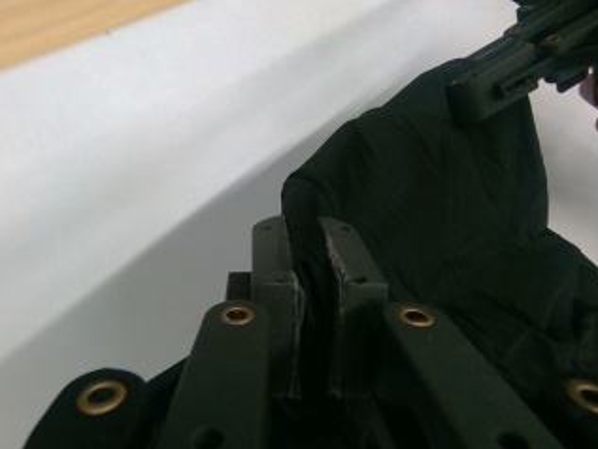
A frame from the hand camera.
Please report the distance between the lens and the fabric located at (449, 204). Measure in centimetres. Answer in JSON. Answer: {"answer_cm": 21.0}
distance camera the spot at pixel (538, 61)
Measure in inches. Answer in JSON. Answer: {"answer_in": 7.8}
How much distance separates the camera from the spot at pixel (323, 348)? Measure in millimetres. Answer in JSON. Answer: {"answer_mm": 89}
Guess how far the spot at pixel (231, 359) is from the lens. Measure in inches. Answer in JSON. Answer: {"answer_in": 2.4}
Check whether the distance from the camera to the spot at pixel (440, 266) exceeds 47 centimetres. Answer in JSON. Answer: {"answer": false}
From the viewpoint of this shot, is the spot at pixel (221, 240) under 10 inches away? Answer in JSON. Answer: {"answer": true}
